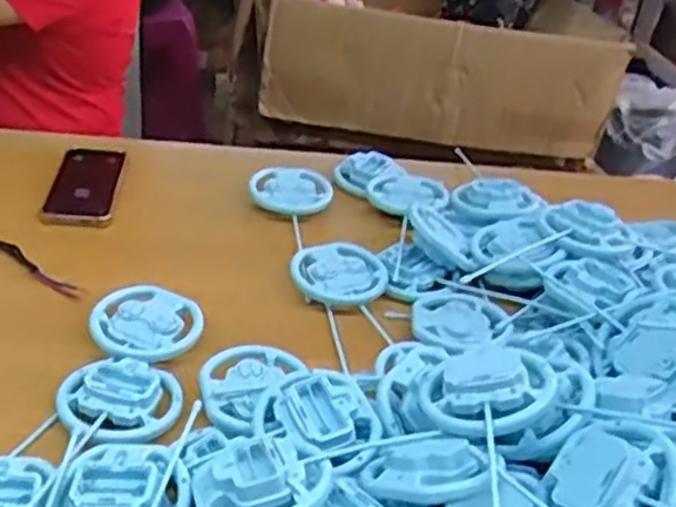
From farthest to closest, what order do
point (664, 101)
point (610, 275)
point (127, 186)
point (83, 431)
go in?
point (664, 101)
point (127, 186)
point (610, 275)
point (83, 431)

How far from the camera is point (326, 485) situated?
0.561m

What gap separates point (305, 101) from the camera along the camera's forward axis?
1579 millimetres

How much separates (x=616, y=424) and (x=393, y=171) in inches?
22.53

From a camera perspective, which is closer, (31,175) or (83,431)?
(83,431)

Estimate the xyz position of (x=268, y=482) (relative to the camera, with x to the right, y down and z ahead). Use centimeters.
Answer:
(-4.9, 16.0, 54.5)

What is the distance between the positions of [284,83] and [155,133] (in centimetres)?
138.8

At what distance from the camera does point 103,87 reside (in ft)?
4.309

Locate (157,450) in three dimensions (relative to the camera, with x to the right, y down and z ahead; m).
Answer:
(-0.140, 0.153, 0.604)

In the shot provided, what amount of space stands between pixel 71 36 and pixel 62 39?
0.043 feet

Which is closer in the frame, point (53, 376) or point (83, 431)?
point (83, 431)

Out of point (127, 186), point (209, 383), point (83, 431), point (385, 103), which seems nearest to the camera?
point (83, 431)

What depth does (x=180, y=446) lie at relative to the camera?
606mm

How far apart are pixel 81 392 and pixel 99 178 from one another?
41.0 centimetres

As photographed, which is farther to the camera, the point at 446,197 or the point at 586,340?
the point at 446,197

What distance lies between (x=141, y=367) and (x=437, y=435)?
27.1 centimetres

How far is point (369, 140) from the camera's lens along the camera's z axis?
64.46 inches

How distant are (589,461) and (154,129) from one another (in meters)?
2.472

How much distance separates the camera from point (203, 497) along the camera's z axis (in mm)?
557

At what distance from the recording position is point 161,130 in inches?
110.91

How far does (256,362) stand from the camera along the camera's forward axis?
0.722m

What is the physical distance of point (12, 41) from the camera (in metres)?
1.253

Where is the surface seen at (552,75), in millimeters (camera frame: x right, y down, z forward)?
(425, -354, 1582)
